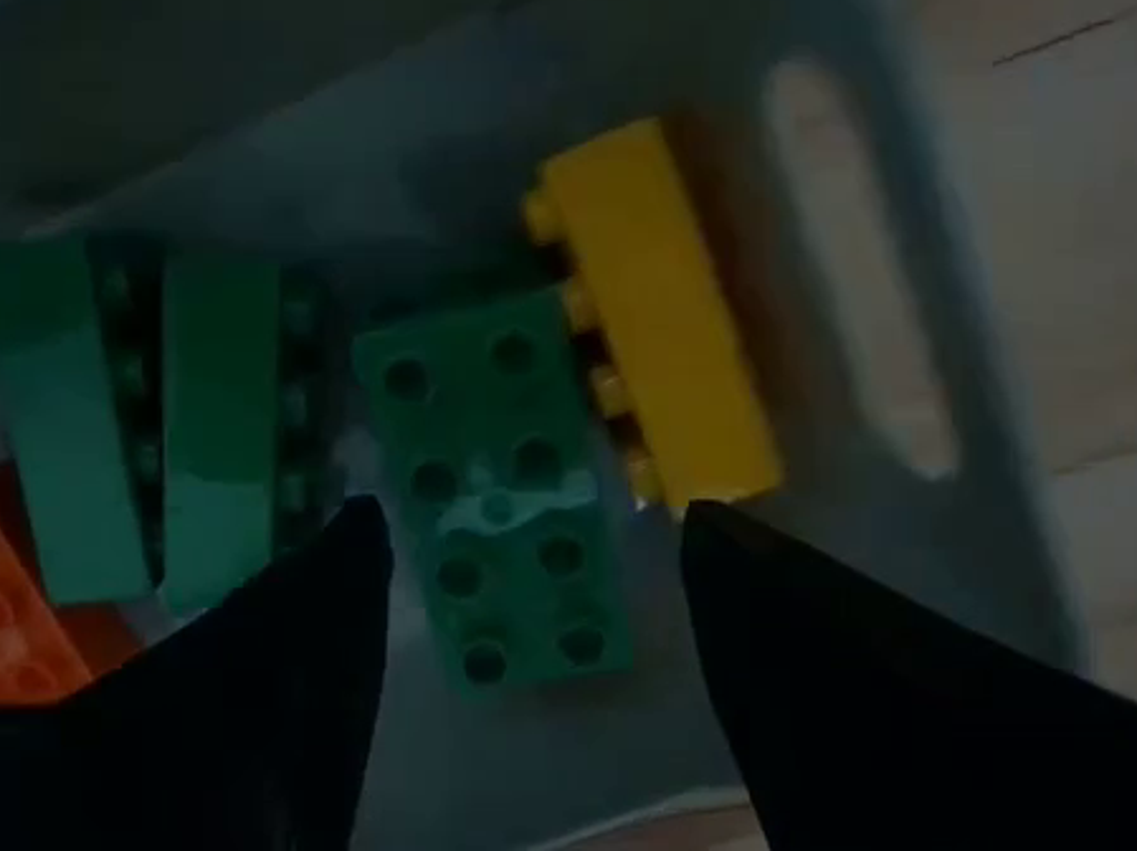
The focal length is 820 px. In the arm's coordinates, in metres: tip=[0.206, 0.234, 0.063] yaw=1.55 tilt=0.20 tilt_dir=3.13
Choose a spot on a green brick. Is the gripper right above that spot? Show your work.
Green brick: pixel (479, 416)
Going straight down, the gripper lands at: (538, 510)
Offset right in the picture: about -0.008 m
Offset up in the picture: about 0.015 m
Picture right, in the arm's axes = (cos(yaw), sin(yaw)) = (cos(1.55), sin(1.55)) = (0.021, 1.000)
Picture up, in the arm's axes = (-sin(yaw), cos(yaw)) = (-1.000, 0.021)
Move = offset right * picture right + offset up * picture up = -0.008 * (0.021, 1.000) + 0.015 * (-1.000, 0.021) = (-0.015, -0.008) m
Target = tip + move = (0.206, 0.234) + (-0.015, -0.008) = (0.191, 0.226) m
Distance to move = sqrt((-0.015)^2 + (-0.008)^2) = 0.017 m
Lined up (within 0.02 m)? 0.017 < 0.02, so yes
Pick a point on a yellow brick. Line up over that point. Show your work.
Yellow brick: pixel (609, 203)
Going straight down, the gripper lands at: (538, 510)
Offset right in the picture: about 0.012 m
Offset up in the picture: about 0.047 m
Picture right, in the arm's axes = (cos(yaw), sin(yaw)) = (cos(1.55), sin(1.55)) = (0.021, 1.000)
Picture up, in the arm's axes = (-sin(yaw), cos(yaw)) = (-1.000, 0.021)
Move = offset right * picture right + offset up * picture up = 0.012 * (0.021, 1.000) + 0.047 * (-1.000, 0.021) = (-0.047, 0.013) m
Target = tip + move = (0.206, 0.234) + (-0.047, 0.013) = (0.159, 0.247) m
Distance to move = sqrt((-0.047)^2 + 0.013^2) = 0.049 m
Already lined up (within 0.02 m)? 0.049 >= 0.02, so no
